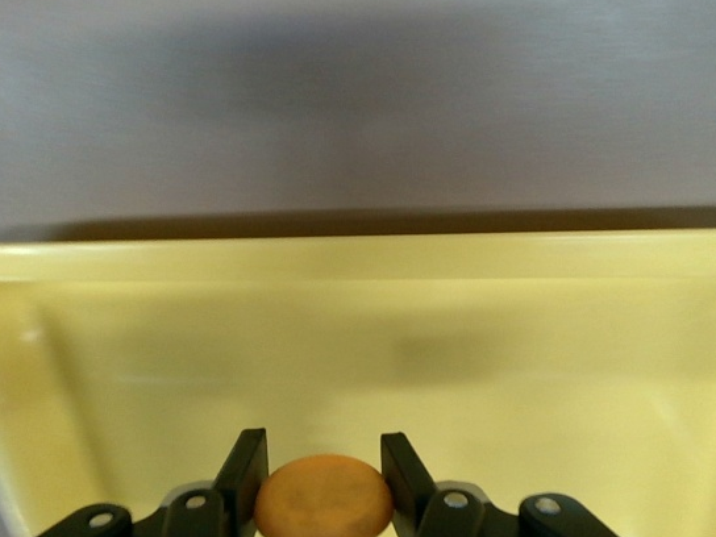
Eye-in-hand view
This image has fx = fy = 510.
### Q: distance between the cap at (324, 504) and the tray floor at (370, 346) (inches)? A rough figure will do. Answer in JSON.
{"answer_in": 3}

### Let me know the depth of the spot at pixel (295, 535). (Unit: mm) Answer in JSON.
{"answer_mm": 120}

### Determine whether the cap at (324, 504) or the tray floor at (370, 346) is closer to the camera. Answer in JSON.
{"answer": "cap"}

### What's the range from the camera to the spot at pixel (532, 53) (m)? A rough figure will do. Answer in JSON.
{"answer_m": 0.16}

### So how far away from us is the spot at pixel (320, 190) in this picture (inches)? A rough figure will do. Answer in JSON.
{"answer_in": 7}

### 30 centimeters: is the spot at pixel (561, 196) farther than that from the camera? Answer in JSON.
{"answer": false}

